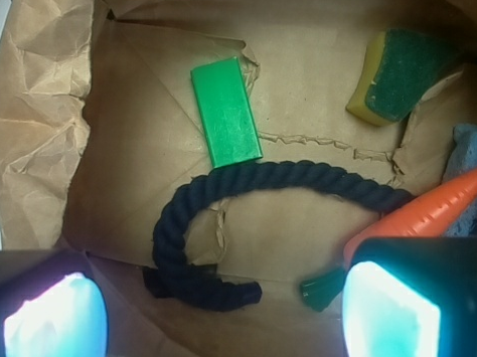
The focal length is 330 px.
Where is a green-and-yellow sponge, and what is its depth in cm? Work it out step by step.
Position in the image: (398, 74)
Opposite edges: (351, 113), (432, 36)
Size in pixels = √((432 − 351)² + (113 − 36)²) = 112 px
Physical size ≈ 6.1 cm
Depth = focal length × physical size / size in pixels = 330 × 6.1 / 112 = 18.0 cm
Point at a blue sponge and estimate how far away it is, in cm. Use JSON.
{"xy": [471, 156], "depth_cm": 17.6}
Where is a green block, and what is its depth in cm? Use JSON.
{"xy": [224, 110], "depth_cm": 19.3}
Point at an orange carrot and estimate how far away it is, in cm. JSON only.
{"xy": [418, 215], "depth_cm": 17.4}
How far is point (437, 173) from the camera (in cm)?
20.1
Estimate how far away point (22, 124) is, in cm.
12.0
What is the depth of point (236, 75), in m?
0.194
